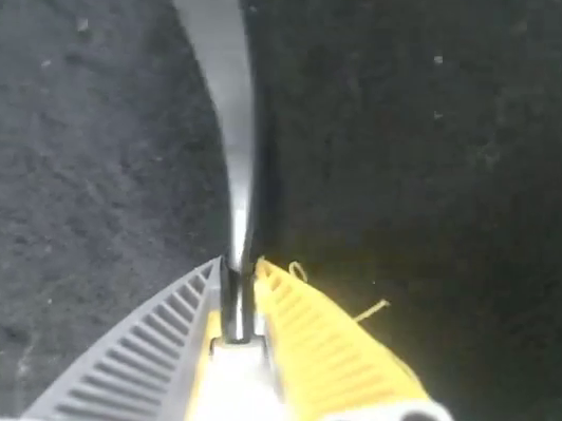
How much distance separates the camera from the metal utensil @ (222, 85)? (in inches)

4.2 inches

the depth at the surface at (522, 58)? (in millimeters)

105 millimeters

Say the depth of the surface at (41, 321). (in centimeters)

12.7 centimeters

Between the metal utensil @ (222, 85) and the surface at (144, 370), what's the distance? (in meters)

0.061 meters

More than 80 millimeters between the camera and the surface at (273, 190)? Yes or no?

yes

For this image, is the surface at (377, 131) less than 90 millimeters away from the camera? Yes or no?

no

